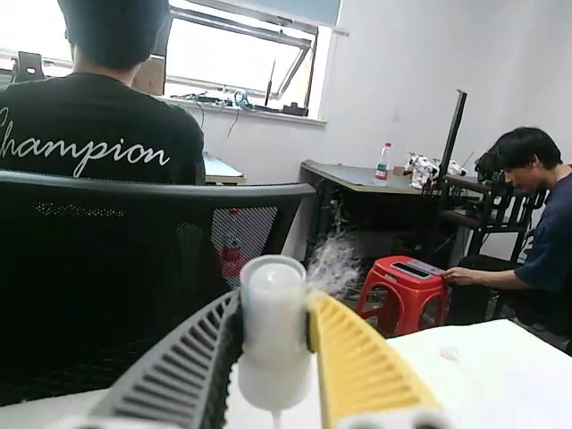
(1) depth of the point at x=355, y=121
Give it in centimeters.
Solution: 227.8
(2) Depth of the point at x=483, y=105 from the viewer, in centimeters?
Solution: 254.4
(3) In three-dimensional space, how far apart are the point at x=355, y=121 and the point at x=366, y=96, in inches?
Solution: 5.7
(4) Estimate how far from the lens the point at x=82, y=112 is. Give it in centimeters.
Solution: 65.5
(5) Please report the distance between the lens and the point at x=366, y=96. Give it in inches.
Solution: 88.9
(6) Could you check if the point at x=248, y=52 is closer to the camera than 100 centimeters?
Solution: no
